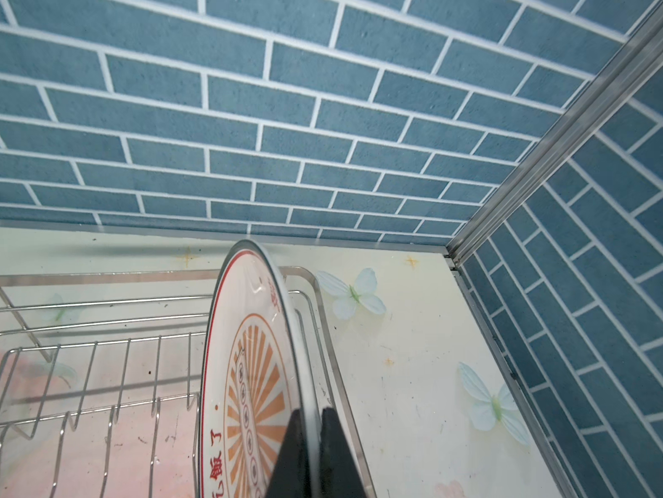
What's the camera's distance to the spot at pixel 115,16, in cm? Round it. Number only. 25
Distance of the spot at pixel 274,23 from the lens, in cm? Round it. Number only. 28
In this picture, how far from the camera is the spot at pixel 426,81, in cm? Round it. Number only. 36
